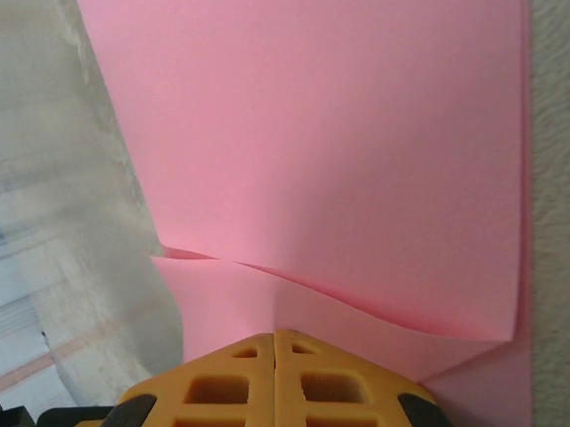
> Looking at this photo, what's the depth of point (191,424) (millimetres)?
59 millimetres
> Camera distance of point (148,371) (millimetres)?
198 millimetres
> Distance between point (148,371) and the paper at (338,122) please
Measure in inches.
7.3 inches
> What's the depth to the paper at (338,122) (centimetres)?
5.9 centimetres
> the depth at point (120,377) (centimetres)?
26.2 centimetres
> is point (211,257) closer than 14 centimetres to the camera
yes
